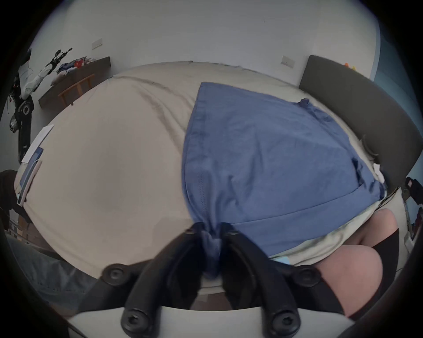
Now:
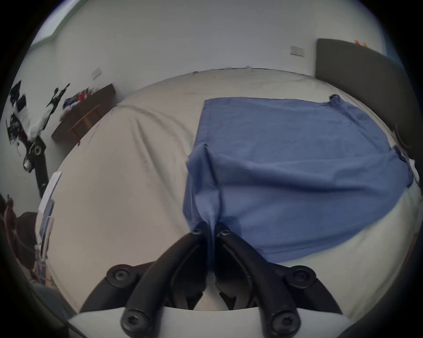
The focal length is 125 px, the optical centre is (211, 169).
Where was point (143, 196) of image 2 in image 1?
[158, 121]
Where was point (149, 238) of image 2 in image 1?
[163, 140]
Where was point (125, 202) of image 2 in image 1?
[141, 125]
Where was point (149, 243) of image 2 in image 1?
[163, 143]
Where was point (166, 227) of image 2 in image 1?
[177, 134]
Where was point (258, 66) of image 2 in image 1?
[248, 67]
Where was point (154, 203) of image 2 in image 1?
[167, 124]
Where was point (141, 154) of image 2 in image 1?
[153, 103]
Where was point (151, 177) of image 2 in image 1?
[164, 113]
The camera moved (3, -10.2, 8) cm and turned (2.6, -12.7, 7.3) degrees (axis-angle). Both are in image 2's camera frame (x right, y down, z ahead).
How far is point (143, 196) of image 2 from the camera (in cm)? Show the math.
Same point in image 1: (158, 121)
Lens distortion: too large to triangulate
Depth: about 14.7 cm
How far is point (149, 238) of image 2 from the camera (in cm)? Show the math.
Same point in image 1: (163, 140)
Lens distortion: too large to triangulate
Depth: about 11.1 cm
